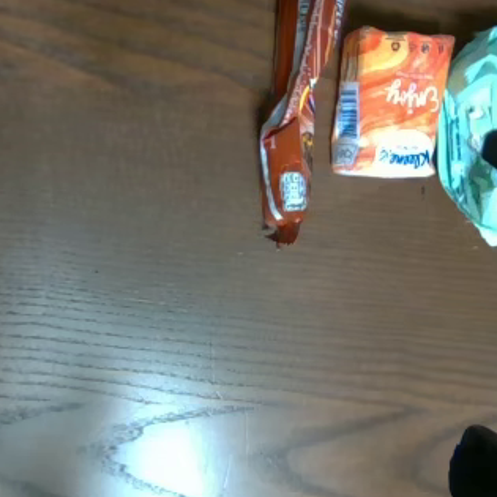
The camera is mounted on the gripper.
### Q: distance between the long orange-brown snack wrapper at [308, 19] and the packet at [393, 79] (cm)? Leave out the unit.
5.3

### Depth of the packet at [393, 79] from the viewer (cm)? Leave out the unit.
25.8

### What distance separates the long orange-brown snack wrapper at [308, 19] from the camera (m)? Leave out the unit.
0.246

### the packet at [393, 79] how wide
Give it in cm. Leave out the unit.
5.2

